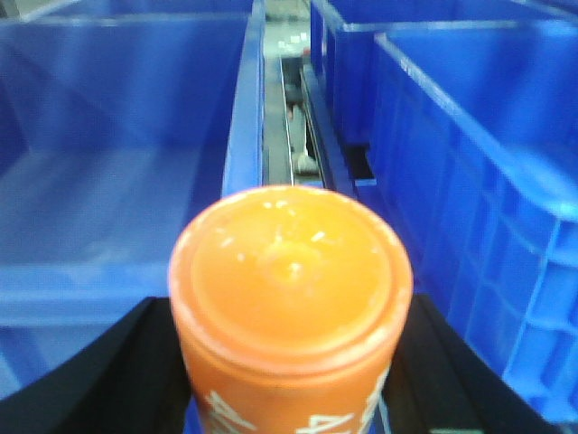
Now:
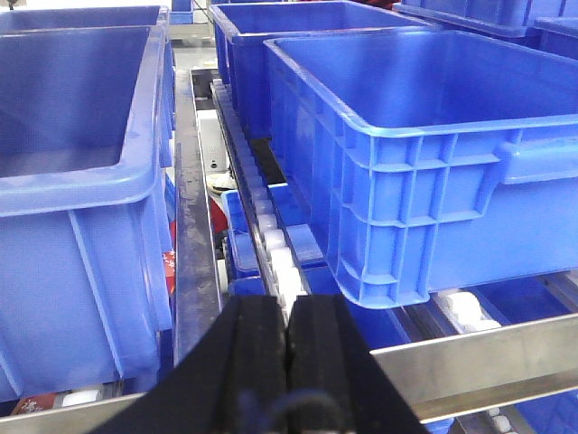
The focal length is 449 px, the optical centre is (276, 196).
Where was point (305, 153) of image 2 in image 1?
[422, 186]
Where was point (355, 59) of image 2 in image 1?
[484, 63]
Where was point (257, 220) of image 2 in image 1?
hidden
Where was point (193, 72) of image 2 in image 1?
[283, 59]
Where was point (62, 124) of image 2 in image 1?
[149, 119]
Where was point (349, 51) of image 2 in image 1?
[477, 54]
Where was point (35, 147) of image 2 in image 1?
[120, 142]
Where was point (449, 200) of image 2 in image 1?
out of view
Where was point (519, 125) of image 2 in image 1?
out of view
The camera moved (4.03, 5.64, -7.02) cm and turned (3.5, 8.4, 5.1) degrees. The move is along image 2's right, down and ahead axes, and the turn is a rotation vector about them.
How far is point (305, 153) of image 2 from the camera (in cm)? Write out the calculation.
Match in image 1: (422, 186)
Lens distortion: small
Corrected for the turn = (422, 186) rotated by (-3.5, -8.4, -5.1) degrees = (352, 204)
Shift in y = 204 - 153 = 51 px
Pixels from centre = 204 - 196 = 8 px
Depth = (focal length · move down - pixels from centre · move ahead) / shift = (449 · 5.64 - 8 · (-7.02)) / 51 = (2532.36 - (-56.16)) / 51 = 2588.52 / 51 = 50.8 cm
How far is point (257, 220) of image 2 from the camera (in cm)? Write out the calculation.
Match in image 1: hidden, so can't triangulate
Depth by eye ≈ 50.1 cm
